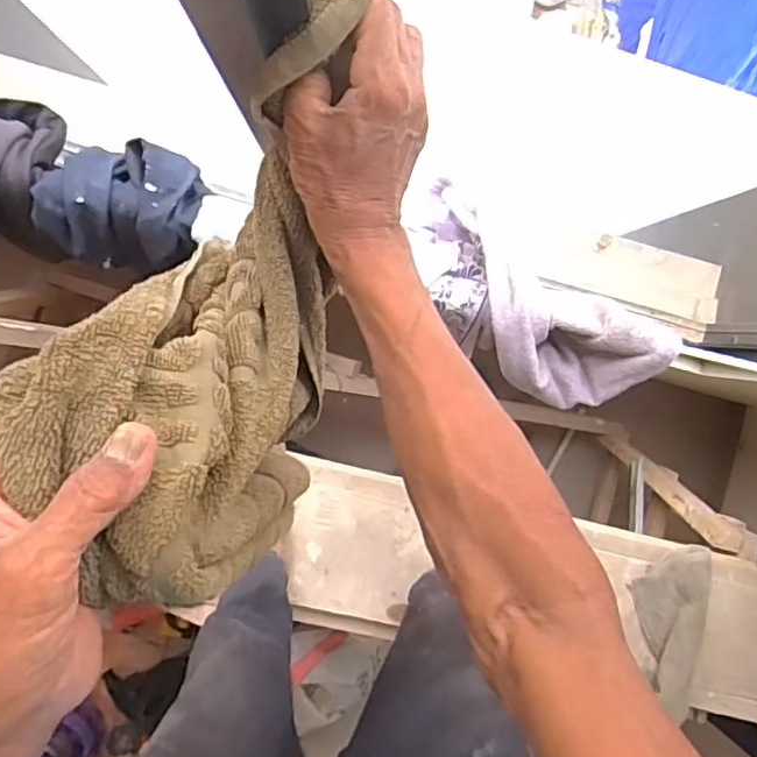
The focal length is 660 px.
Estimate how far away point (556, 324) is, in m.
0.846
